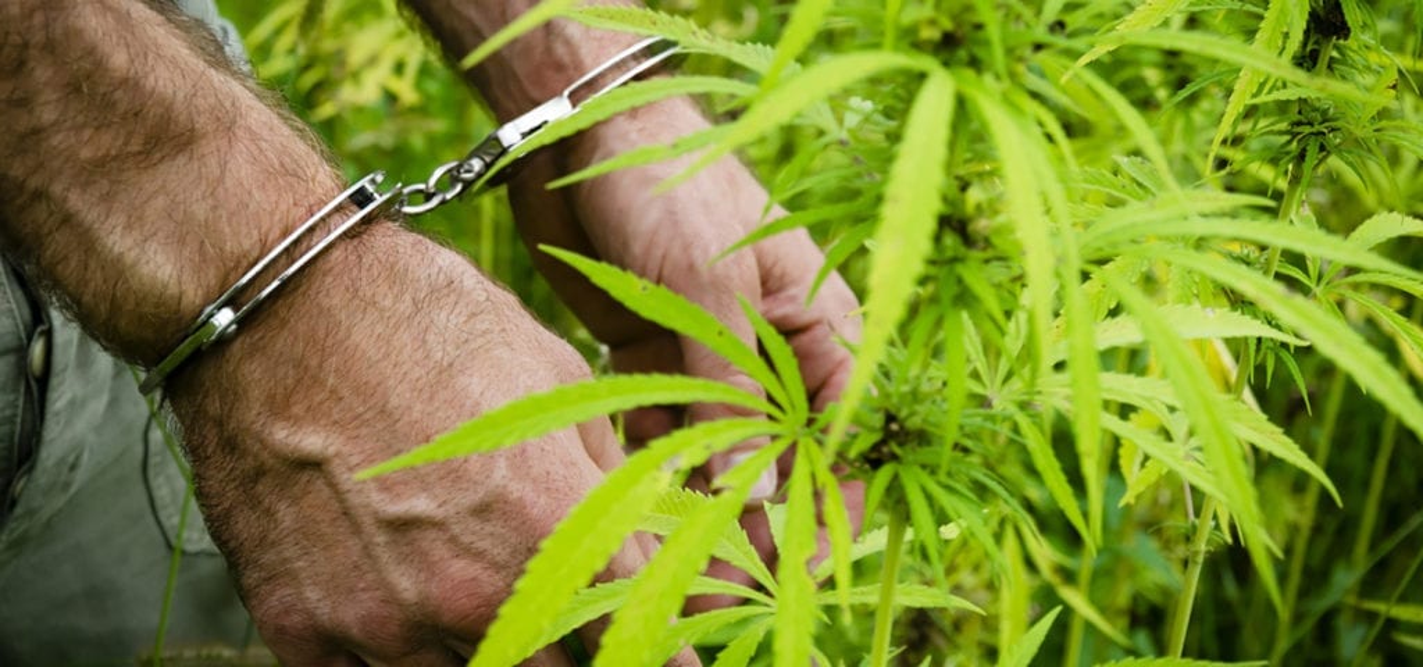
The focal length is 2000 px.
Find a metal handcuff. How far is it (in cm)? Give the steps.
Pixel: (407, 195)
Endpoints: (138, 386), (671, 42)
Size in pixels = √((671 - 138)² + (386 - 42)²) = 634 px
Actual size ≈ 21.0 cm
Distance from the camera = focal length × actual size / size in pixels = 2000 × 21.0 / 634 = 66.2 cm
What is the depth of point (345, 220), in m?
0.604
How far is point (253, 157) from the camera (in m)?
0.604
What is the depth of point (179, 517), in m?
0.892
